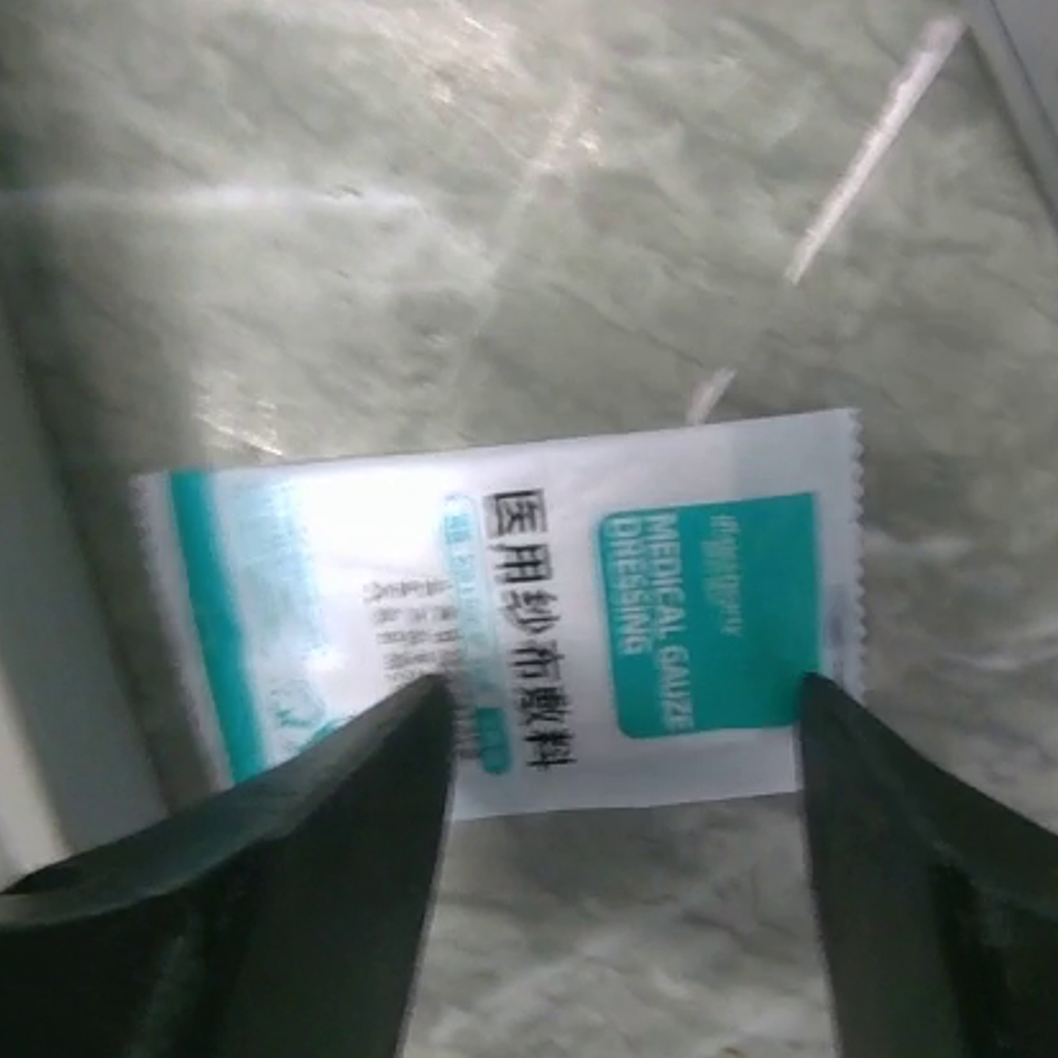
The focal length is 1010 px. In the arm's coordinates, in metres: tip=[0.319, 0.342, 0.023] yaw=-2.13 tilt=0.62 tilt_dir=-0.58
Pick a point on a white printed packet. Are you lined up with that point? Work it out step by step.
White printed packet: pixel (624, 601)
Going straight down, the gripper lands at: (623, 688)
Gap right in the image ~ 0.000 m
Gap up in the image ~ 0.013 m
Image right, in the arm's axes = (cos(yaw), sin(yaw)) = (cos(-2.13), sin(-2.13)) = (-0.531, -0.848)
Image up, in the arm's axes = (-sin(yaw), cos(yaw)) = (0.848, -0.531)
Move = gap right * image right + gap up * image up = 0.000 * (-0.531, -0.848) + 0.013 * (0.848, -0.531) = (0.011, -0.007) m
Target = tip + move = (0.319, 0.342) + (0.011, -0.007) = (0.330, 0.335) m
Distance to move = sqrt(0.011**2 + (-0.007)**2) = 0.013 m
Lined up (within 0.02 m)? 0.013 < 0.02, so yes
